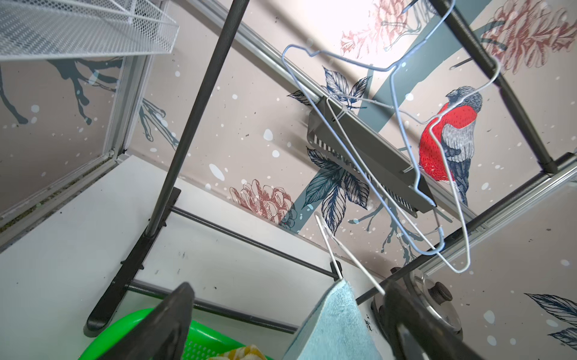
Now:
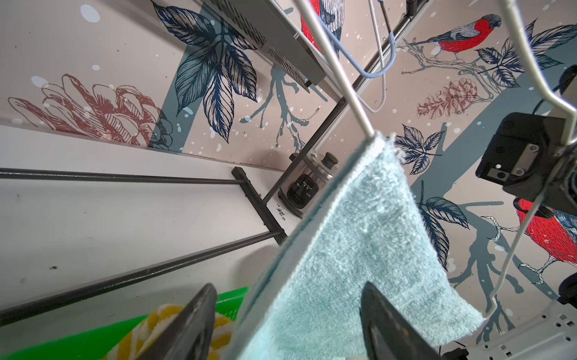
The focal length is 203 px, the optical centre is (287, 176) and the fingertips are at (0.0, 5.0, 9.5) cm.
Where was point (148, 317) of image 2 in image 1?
[245, 347]
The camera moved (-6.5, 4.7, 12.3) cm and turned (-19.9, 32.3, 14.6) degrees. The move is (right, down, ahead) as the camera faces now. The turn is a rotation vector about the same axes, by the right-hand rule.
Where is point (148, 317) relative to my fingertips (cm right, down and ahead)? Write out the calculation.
In image 1: (245, 347)
Lens distortion: small, but non-square pixels can throw off triangulation
Depth: about 15.3 cm
Right of the camera: about -10.4 cm
Down from the camera: about 10.0 cm
Offset = (right, down, depth) - fingertips = (-10.4, 10.0, 15.3) - (0.0, 5.0, 9.5) = (-10.4, 5.0, 5.8) cm
Would the fingertips close on that exact spot? no
